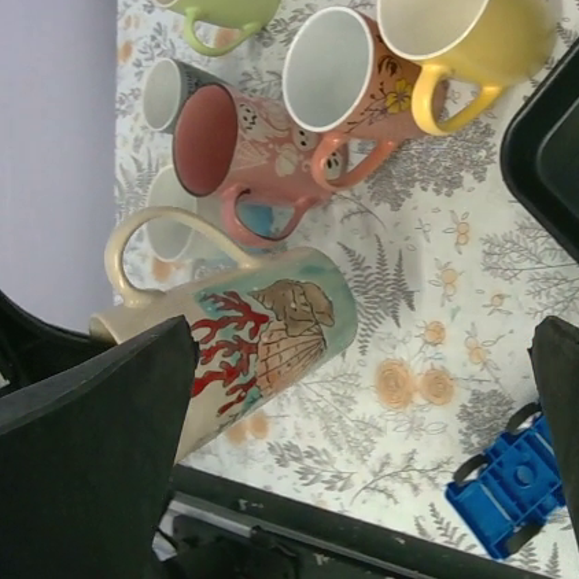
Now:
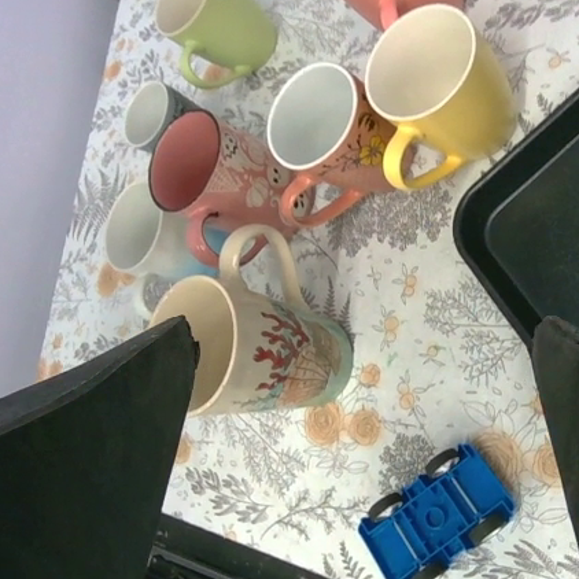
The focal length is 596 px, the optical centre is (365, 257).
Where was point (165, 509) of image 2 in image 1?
[253, 484]
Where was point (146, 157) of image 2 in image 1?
[169, 140]
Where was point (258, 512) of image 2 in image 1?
[344, 480]
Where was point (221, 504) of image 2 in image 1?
[307, 474]
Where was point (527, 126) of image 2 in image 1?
[569, 37]
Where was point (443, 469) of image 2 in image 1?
[526, 426]
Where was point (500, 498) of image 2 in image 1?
out of view
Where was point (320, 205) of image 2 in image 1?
[355, 160]
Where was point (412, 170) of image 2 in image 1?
[447, 108]
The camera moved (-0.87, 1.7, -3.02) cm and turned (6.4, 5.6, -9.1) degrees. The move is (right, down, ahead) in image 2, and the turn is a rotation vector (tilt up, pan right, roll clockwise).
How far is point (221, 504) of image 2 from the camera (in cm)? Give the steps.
In image 1: (307, 474)
Lens distortion: small
Corrected for the turn = (307, 474) rotated by (-6.4, -5.6, 9.1) degrees = (202, 540)
Parallax in y = 540 − 504 = 36 px
Pixels from centre = 540 − 257 = 283 px
Depth = (focal length × move down − pixels from centre × move ahead) / parallax = (596 × 1.7 − 283 × (-3.02)) / 36 = (1013.2 − (-854.66)) / 36 = 1867.86 / 36 = 51.9 cm
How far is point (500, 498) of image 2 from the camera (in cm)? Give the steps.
In image 1: out of view, so can't triangulate
Estimated depth ≈ 37.5 cm
